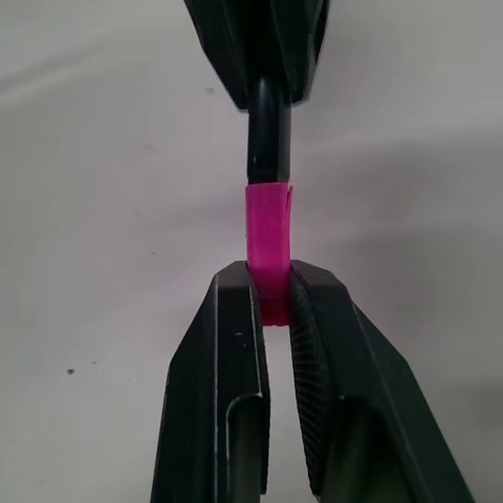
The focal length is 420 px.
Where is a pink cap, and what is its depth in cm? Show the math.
Location: (268, 240)
Endpoints: (268, 182), (268, 325)
Size in pixels = 325 - 182 = 143 px
True size: about 3.2 cm
Distance = focal length * true size / size in pixels = 420 * 3.2 / 143 = 9.4 cm
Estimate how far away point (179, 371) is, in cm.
6.5
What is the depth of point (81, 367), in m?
0.167
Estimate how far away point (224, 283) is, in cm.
8.1
